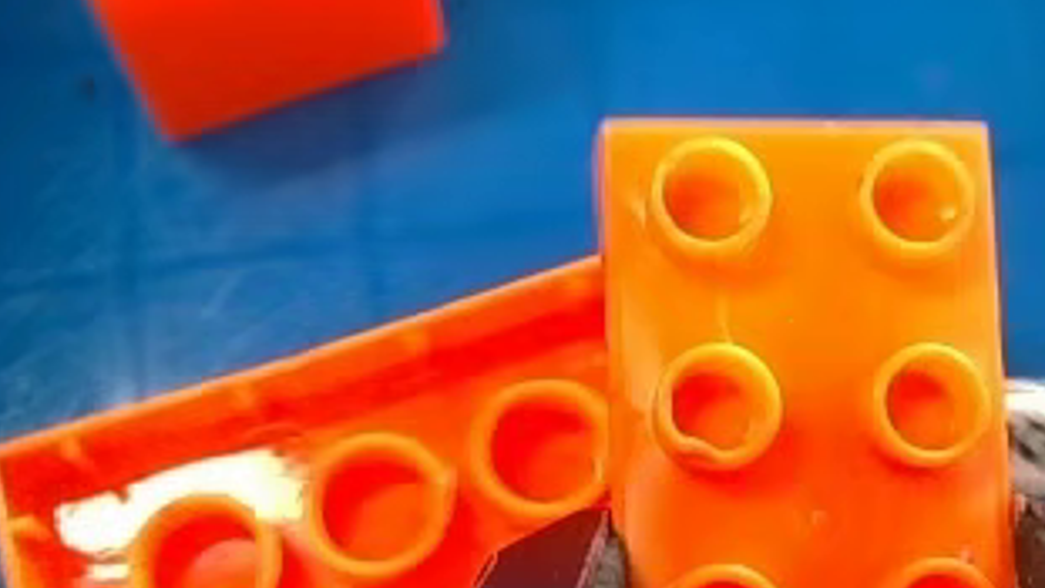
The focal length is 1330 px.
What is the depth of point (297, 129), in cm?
15.5
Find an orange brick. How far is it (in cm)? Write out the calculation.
Pixel: (801, 270)
Endpoints: (627, 537), (1010, 522)
Size in pixels = sqrt((1010 - 627)^2 + (537 - 522)^2) = 383 px
Actual size: about 2.8 cm
Distance from the camera = focal length * actual size / size in pixels = 1330 * 2.8 / 383 = 9.7 cm
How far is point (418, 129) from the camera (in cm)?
15.6
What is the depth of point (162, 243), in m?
0.15
